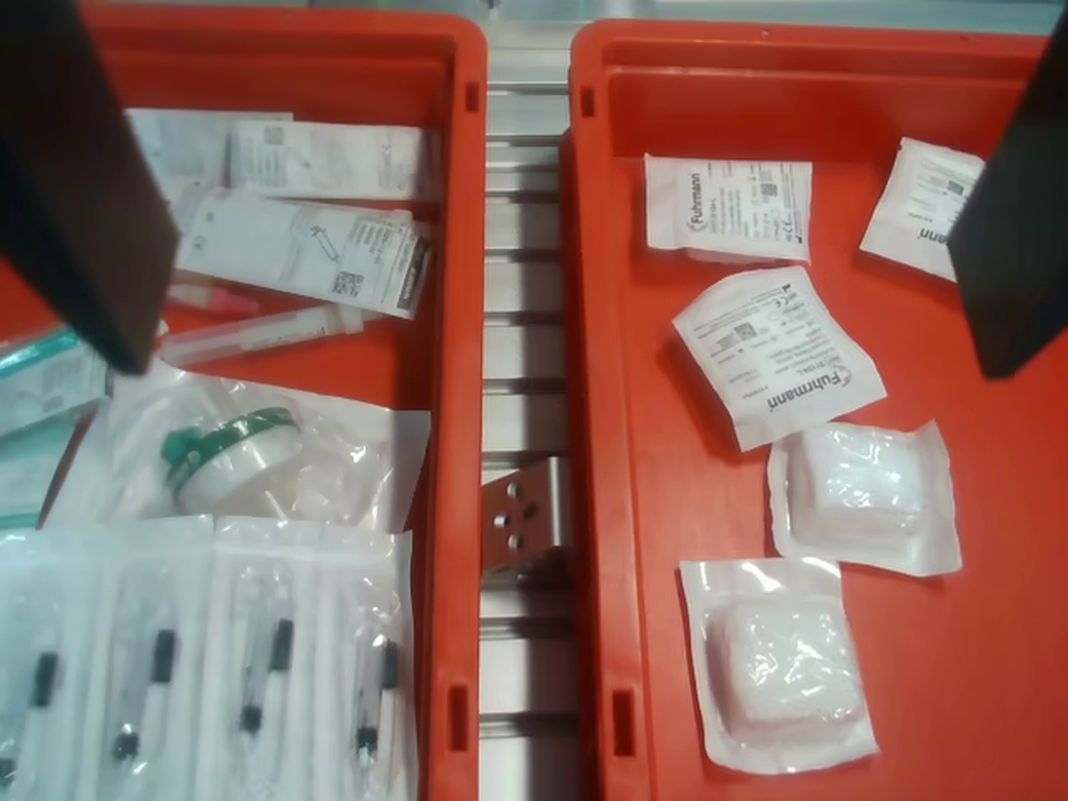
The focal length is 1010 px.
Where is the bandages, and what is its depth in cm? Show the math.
Location: (776, 354)
Opposite edges: (735, 274), (817, 423)
Span in pixels = √((817 − 735)² + (423 − 274)²) = 170 px
Physical span ≈ 8.3 cm
Distance from the camera = focal length × physical span / span in pixels = 1010 × 8.3 / 170 = 49.3 cm
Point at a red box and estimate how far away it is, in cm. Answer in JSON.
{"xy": [1002, 584], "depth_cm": 45.3}
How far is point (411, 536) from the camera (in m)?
0.423
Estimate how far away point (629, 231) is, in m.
0.540
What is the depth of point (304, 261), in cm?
49.2
